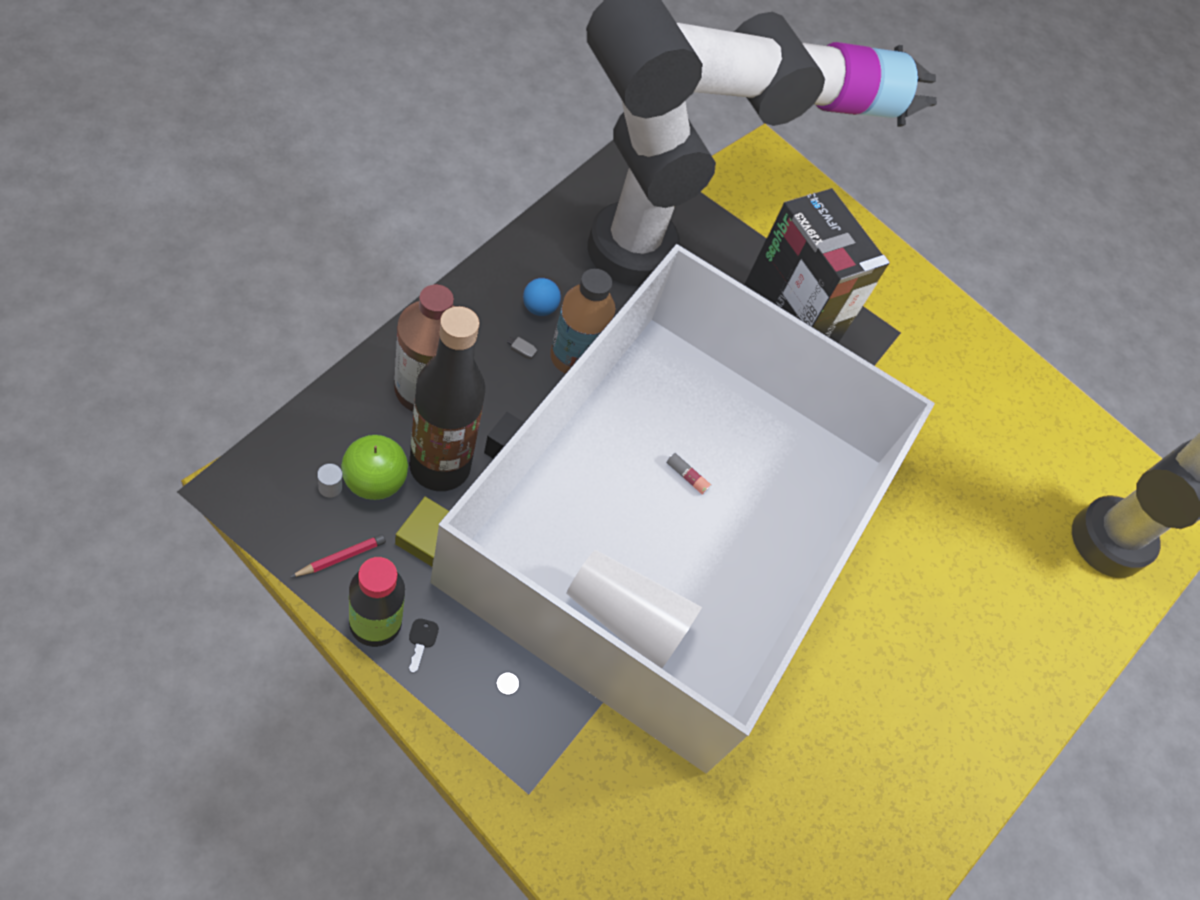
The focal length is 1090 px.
### Find the real distance, not the image one, between the ball at (541, 297) and the bottle at (582, 318). Tell me briefly.
Just about 9.4 centimeters.

### Estimate how far the box at (818, 263) lies from the plug at (522, 347) in the physical scene. Tell me briefly.
Approximately 31.4 centimeters.

### quick q: the bottle at (582, 318) under 200 centimeters from the cam? Reply YES or NO.
YES

### Depth estimate for the plug at (522, 347), please. Answer in a sentence.
The depth is 114.1 centimeters.

